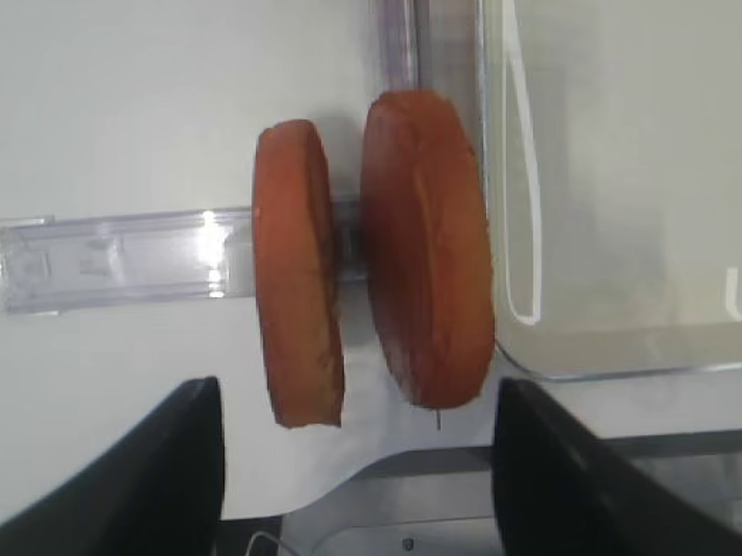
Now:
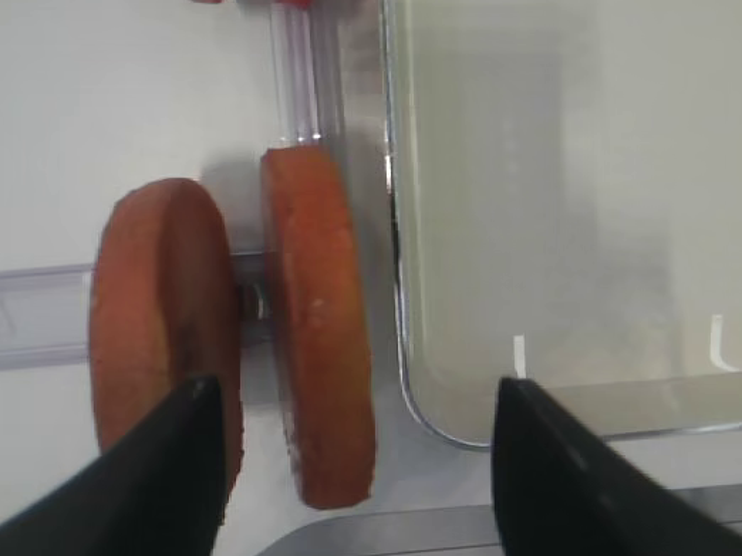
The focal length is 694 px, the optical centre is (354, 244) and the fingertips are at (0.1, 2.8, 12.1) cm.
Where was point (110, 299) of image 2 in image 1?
[269, 209]
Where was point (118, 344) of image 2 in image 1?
[278, 248]
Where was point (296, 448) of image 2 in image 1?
[404, 360]
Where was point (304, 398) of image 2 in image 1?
[436, 296]
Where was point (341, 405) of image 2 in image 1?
[467, 303]
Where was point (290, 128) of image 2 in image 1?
[385, 83]
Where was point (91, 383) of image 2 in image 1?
[255, 281]
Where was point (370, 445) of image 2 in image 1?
[489, 340]
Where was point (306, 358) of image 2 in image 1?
[439, 260]
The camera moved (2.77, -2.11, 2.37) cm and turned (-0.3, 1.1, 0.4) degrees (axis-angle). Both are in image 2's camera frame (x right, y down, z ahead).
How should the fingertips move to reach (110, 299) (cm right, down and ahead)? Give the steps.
In image 1: (269, 209)
Lens distortion: small
Without the rotation = (269, 209) rotated by (0.3, -1.1, -0.4) degrees = (255, 206)
Shift in x = 255 − 110 = 145 px
Pixels from centre = 255 − 354 = -99 px
Depth = (focal length × move right − pixels from centre × move ahead) ÷ shift = (694 × 2.77 − (-99) × 2.37) ÷ 145 = (1922.38 − (-234.63)) ÷ 145 = 2157.01 ÷ 145 = 14.9 cm
Right of the camera = (x − centre x) × depth ÷ focal length = (110 − 354) × 14.9 ÷ 694 = -5.2 cm
Down from the camera = (y − centre y) × depth ÷ focal length = (299 − 244) × 14.9 ÷ 694 = 1.2 cm
Offset = (right, down, depth) − fingertips = (-5.2, 1.2, 14.9) − (0.1, 2.8, 12.1) = (-5.3, -1.6, 2.8) cm
Would the fingertips close on that exact spot? no
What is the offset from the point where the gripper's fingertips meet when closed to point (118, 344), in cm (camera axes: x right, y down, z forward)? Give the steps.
In image 1: (278, 248)
Lens distortion: small
Without the rotation = (278, 248) rotated by (0.3, -1.1, -0.4) degrees = (265, 245)
Shift in x = 265 − 118 = 147 px
Pixels from centre = 265 − 354 = -89 px
Depth = (focal length × move right − pixels from centre × move ahead) ÷ shift = (694 × 2.77 − (-89) × 2.37) ÷ 147 = (1922.38 − (-210.93)) ÷ 147 = 2133.31 ÷ 147 = 14.5 cm
Right of the camera = (x − centre x) × depth ÷ focal length = (118 − 354) × 14.5 ÷ 694 = -4.9 cm
Down from the camera = (y − centre y) × depth ÷ focal length = (344 − 244) × 14.5 ÷ 694 = 2.1 cm
Offset = (right, down, depth) − fingertips = (-4.9, 2.1, 14.5) − (0.1, 2.8, 12.1) = (-5.0, -0.7, 2.4) cm
Would the fingertips close on that exact spot? no
